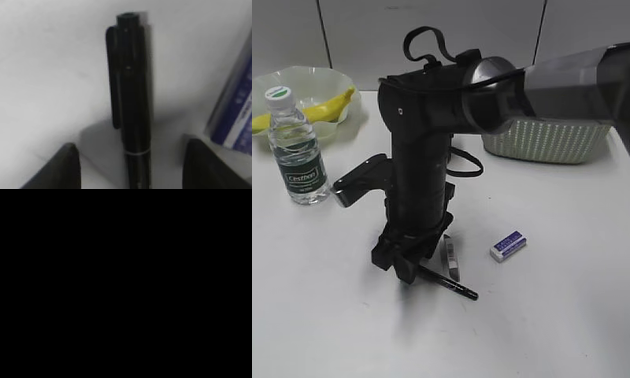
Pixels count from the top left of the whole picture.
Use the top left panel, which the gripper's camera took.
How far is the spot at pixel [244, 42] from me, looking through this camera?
98 mm
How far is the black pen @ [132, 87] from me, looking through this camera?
102 mm
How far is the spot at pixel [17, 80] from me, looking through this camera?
116 mm
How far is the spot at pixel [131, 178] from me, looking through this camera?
118 mm
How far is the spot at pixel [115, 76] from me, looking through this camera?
105 mm
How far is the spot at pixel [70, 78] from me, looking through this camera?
112 mm
